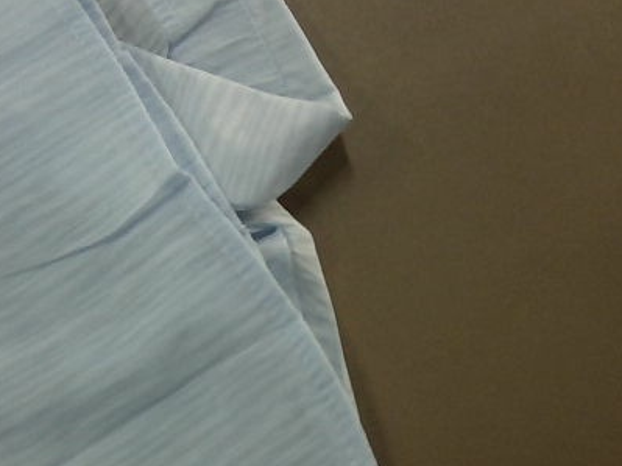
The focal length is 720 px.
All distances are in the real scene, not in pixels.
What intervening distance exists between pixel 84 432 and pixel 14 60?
0.427 ft

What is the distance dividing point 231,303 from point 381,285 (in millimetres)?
49

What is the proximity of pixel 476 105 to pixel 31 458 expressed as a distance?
185mm

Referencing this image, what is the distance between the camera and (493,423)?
0.744ft

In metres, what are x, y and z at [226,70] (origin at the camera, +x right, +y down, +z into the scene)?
(-0.029, -0.056, 0.248)

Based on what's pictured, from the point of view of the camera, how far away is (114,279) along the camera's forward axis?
227mm

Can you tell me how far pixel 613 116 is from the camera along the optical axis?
255mm

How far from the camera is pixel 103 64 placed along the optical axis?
0.245 m

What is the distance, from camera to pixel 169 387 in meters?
0.220

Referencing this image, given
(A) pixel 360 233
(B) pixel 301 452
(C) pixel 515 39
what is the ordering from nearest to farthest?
1. (B) pixel 301 452
2. (A) pixel 360 233
3. (C) pixel 515 39

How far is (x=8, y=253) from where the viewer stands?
0.228 metres

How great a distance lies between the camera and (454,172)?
24.7 centimetres

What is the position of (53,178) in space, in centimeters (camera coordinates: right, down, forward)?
(-8.6, -1.8, 23.5)

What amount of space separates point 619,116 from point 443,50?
6.3cm

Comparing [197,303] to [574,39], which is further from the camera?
[574,39]

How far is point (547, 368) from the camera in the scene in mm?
232

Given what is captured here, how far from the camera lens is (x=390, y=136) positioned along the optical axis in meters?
0.249

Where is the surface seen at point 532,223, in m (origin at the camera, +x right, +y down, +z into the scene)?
(0.072, -0.003, 0.244)

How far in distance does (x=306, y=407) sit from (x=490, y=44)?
0.140 meters

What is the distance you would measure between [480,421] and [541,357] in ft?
0.092

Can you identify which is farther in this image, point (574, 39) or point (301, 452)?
point (574, 39)

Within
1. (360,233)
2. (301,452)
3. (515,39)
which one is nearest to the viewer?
(301,452)

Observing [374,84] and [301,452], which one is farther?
[374,84]
